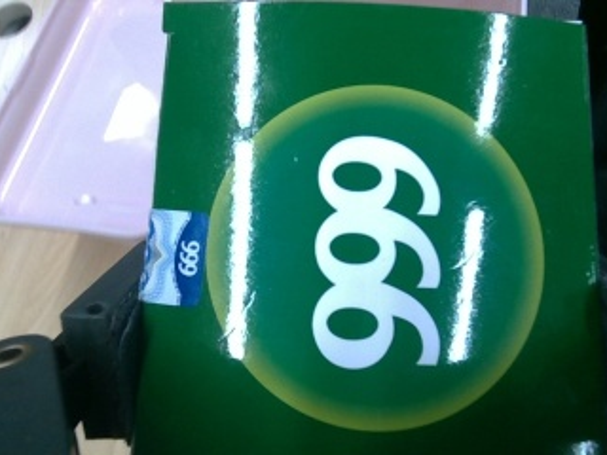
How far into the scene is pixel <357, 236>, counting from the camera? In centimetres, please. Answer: ~7.2 centimetres
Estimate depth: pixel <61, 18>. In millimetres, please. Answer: ~308 millimetres
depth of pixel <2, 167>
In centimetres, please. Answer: ~27.6 centimetres
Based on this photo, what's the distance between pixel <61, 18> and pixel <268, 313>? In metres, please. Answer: ~0.341 metres
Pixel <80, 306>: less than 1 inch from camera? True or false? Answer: false
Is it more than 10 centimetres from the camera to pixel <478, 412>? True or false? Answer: false
